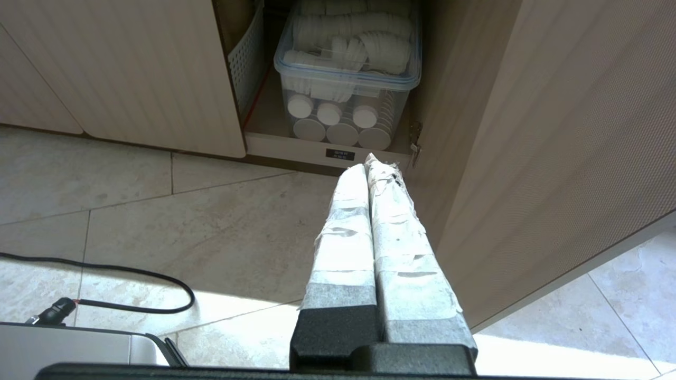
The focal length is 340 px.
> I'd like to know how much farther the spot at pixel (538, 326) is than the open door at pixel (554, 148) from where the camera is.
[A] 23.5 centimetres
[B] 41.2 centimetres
B
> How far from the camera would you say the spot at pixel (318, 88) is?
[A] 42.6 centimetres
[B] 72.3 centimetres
B
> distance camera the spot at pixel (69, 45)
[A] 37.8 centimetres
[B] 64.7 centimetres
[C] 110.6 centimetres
B
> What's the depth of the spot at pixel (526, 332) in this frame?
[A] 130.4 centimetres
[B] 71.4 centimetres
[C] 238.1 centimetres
B
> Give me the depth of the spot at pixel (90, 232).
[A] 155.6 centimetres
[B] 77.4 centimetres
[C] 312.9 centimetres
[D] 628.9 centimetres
B
